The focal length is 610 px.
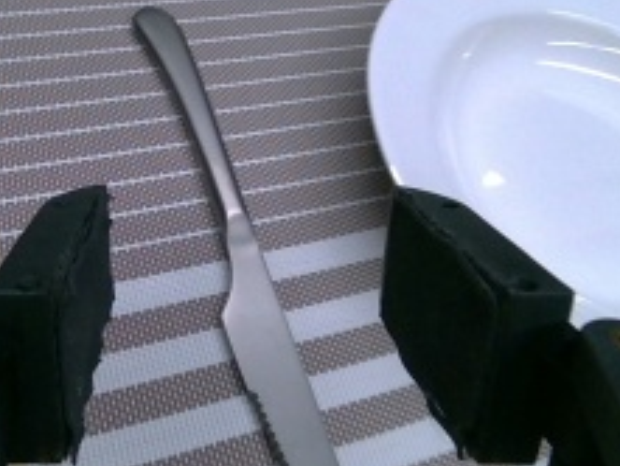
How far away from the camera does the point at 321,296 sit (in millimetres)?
215

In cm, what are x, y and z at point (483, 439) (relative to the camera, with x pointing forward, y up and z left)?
(8.1, -2.5, -2.1)

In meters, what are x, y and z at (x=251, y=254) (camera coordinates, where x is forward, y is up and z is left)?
(0.211, -0.007, 0.021)

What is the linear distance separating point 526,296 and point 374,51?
0.555 ft

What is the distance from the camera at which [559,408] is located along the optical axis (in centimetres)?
7.9

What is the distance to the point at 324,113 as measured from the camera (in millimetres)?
254

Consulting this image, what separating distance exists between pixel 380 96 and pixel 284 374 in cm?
10.0

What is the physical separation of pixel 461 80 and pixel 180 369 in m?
0.166

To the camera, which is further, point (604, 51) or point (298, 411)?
point (604, 51)

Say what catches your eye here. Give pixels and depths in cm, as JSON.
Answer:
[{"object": "knife", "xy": [237, 276], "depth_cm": 20.6}, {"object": "white plate", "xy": [587, 133], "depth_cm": 28.7}, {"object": "striped placemat", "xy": [68, 49], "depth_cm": 22.9}]

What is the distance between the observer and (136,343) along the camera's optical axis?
0.185 meters

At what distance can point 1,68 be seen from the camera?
0.214m

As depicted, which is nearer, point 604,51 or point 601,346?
point 601,346

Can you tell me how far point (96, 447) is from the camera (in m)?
0.168

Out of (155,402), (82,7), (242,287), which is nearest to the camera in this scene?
(155,402)

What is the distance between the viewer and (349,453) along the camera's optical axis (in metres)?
0.194

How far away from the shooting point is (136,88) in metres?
0.230
